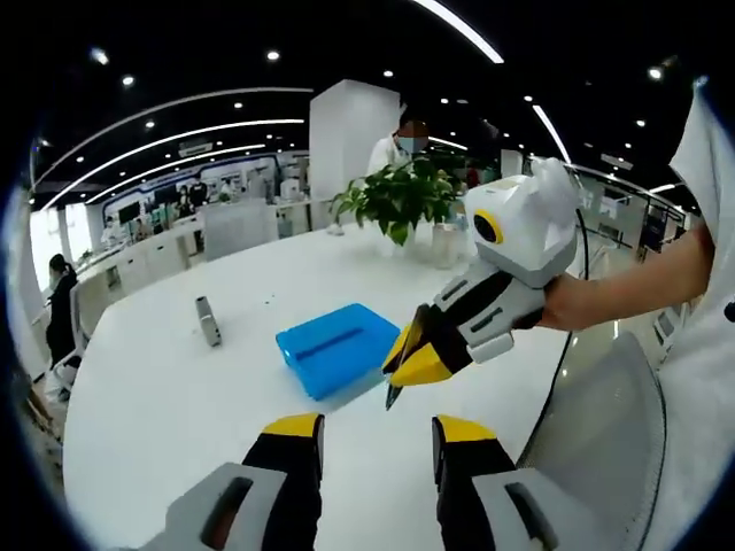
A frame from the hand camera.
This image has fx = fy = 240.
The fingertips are 0.18 m off the table.
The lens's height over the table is 0.28 m.
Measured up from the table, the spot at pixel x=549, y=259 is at 0.24 m.
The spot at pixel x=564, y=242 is 0.26 m above the table.
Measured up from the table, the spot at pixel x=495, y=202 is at 0.27 m.
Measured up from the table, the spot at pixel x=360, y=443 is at 0.00 m.
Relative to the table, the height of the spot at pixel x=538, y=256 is 0.24 m.
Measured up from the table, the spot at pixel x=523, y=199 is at 0.28 m.
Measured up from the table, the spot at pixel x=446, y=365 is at 0.16 m.
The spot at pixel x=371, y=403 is 0.00 m above the table.
